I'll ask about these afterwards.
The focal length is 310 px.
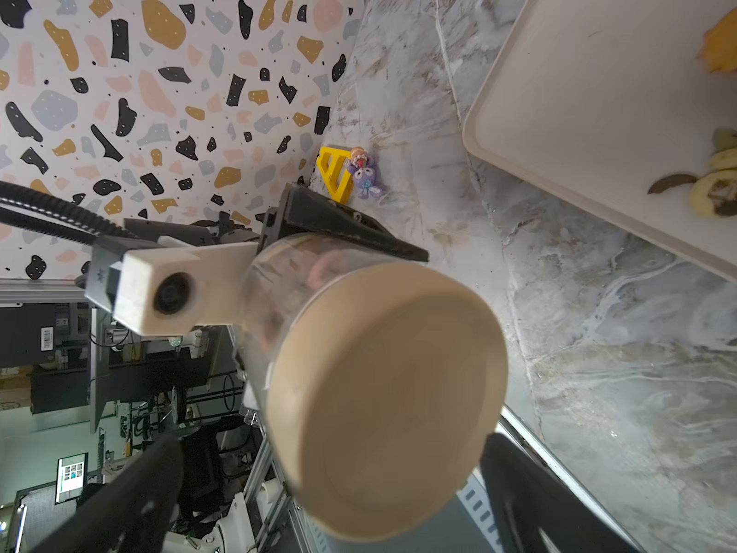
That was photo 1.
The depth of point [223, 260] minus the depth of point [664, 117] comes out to -11.7 centimetres.
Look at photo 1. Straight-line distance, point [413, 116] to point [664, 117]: 27.0 centimetres.
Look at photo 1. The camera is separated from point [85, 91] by 44.8 centimetres.
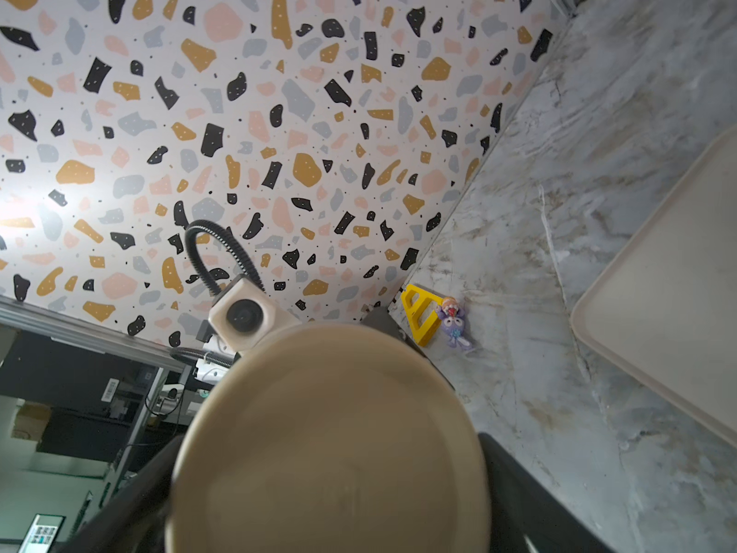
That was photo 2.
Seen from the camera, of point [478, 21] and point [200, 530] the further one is point [478, 21].
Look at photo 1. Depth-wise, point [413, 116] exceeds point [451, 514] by 6.5 centimetres.
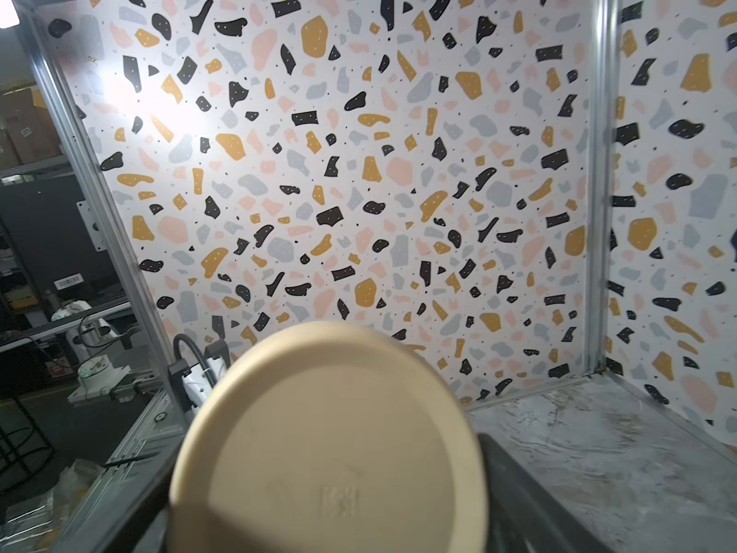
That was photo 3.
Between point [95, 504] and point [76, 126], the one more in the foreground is point [76, 126].
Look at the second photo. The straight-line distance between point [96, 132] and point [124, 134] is 4.2 centimetres.
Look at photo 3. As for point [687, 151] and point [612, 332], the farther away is point [612, 332].
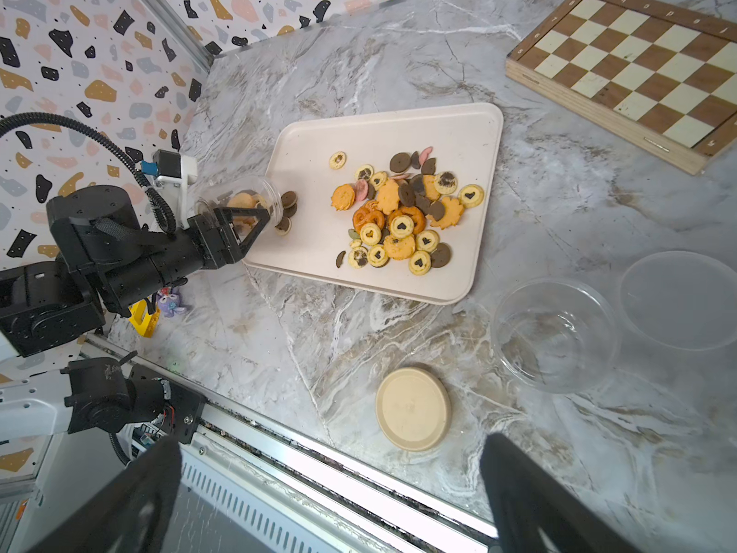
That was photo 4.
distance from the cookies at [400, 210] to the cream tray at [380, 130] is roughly 15.4 centimetres
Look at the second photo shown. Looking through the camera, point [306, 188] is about 64.2 centimetres away.
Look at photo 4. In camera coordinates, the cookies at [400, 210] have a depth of 42.7 centimetres.
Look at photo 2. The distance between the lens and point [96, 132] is 48.2 centimetres.
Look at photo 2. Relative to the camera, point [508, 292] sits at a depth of 51.0 centimetres.
